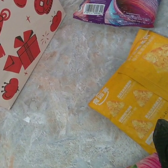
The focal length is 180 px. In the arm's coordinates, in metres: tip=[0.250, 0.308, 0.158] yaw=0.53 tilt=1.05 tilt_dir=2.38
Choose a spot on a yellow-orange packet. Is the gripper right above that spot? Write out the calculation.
Yellow-orange packet: at (157, 87)
Going straight down, the gripper lands at: (121, 151)
Offset right in the picture ≈ 0.054 m
Offset up in the picture ≈ 0.063 m
Picture right, in the arm's axes = (cos(yaw), sin(yaw)) = (cos(0.53), sin(0.53)) = (0.863, 0.506)
Picture up, in the arm's axes = (-sin(yaw), cos(yaw)) = (-0.506, 0.863)
Move = offset right × picture right + offset up × picture up = 0.054 × (0.863, 0.506) + 0.063 × (-0.506, 0.863) = (0.015, 0.082) m
New position = tip + move = (0.250, 0.308) + (0.015, 0.082) = (0.265, 0.390) m
Length of the move = √(0.015² + 0.082²) = 0.083 m
Lined up (within 0.02 m)? 0.083 ≥ 0.02, so no
